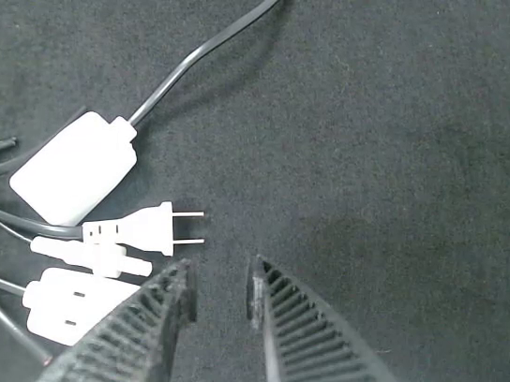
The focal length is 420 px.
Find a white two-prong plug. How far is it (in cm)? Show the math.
Location: (145, 229)
Edge pixels: (140, 249), (147, 208)
Span in pixels = sqrt((147 - 140)^2 + (249 - 208)^2) = 42 px
Real span: about 1.8 cm
Depth = focal length * real span / span in pixels = 420 * 1.8 / 42 = 18.0 cm
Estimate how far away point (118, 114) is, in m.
0.206
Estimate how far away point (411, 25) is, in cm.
22.0
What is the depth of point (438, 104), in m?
0.213
